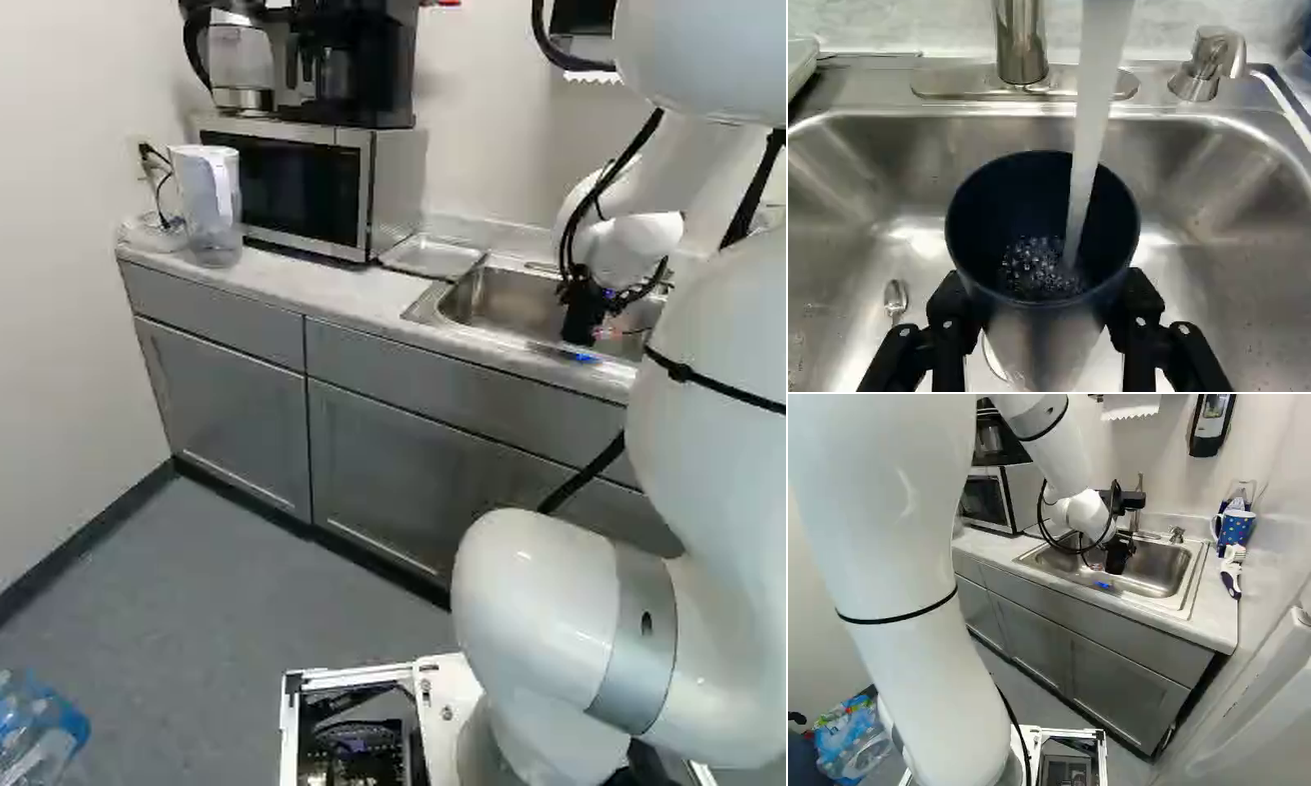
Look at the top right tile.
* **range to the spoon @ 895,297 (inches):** 14
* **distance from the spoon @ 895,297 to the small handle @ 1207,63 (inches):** 19
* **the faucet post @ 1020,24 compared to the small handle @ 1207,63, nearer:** faucet post
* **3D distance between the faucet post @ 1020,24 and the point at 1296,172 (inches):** 11
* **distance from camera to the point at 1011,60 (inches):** 10
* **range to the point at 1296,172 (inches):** 10
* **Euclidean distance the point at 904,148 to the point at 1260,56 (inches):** 18
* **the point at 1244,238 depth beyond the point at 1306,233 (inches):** 3
